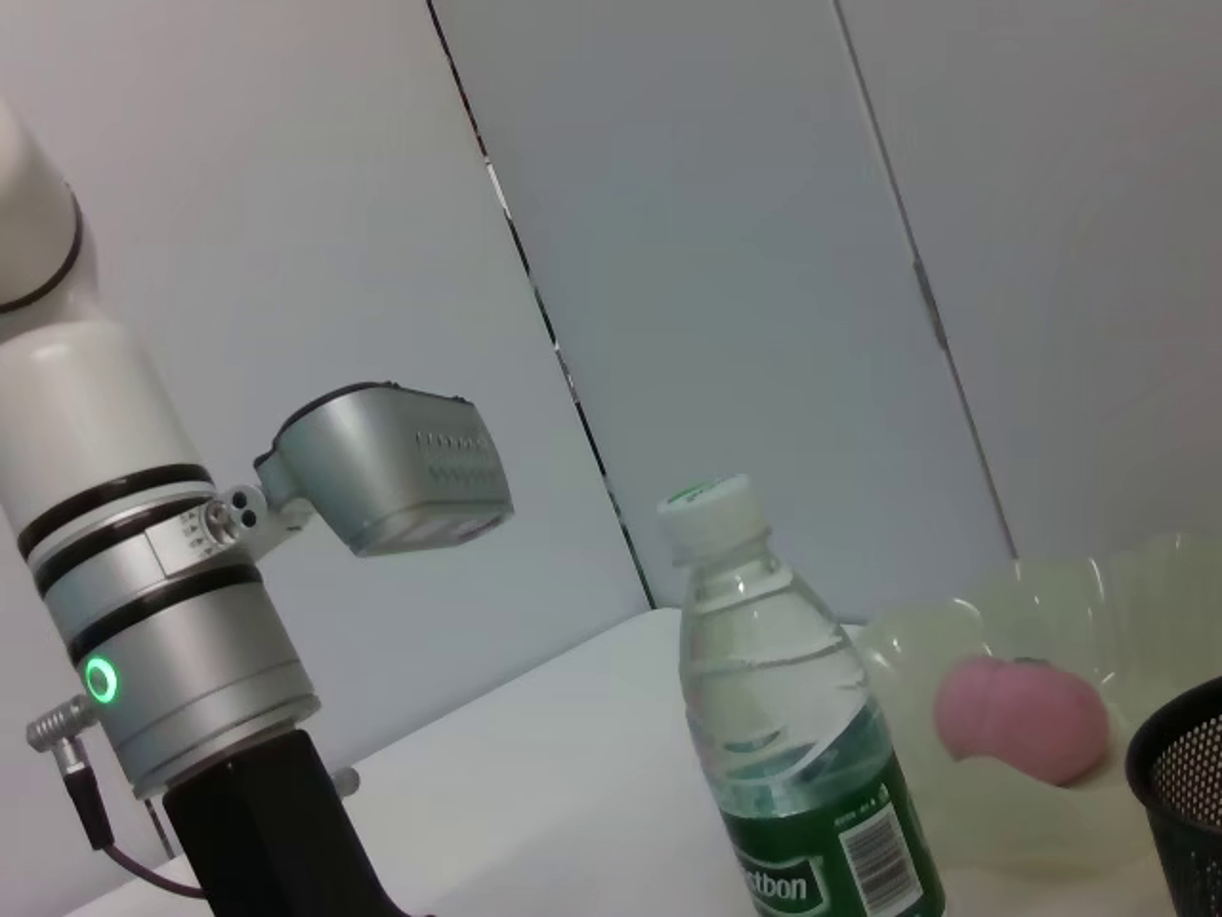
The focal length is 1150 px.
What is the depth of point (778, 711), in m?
0.347
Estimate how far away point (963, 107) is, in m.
0.536
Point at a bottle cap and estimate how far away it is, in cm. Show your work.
Pixel: (715, 516)
Edges: (666, 535), (756, 502)
Size in pixels = √((756 - 666)² + (535 - 502)²) = 96 px
True size ≈ 2.9 cm
Distance from the camera = focal length · true size / size in pixels = 1150 · 2.9 / 96 = 34.7 cm
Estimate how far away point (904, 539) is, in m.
0.680
